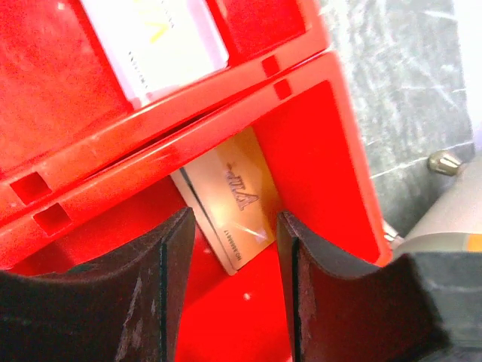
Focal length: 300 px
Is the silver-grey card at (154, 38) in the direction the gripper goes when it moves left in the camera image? yes
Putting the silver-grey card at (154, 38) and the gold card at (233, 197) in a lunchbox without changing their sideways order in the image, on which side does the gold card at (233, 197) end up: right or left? right
